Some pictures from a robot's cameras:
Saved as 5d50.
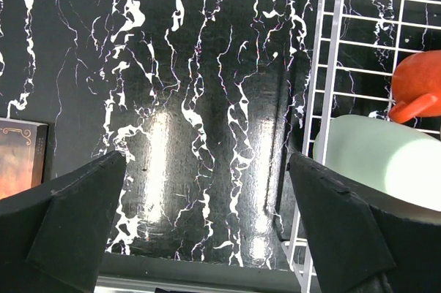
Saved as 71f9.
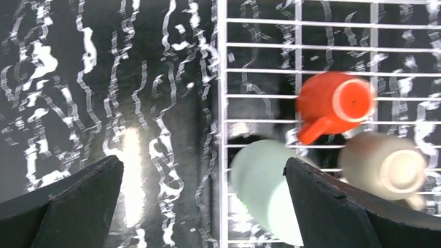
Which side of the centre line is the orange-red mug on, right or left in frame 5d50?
right
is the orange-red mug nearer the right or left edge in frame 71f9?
right
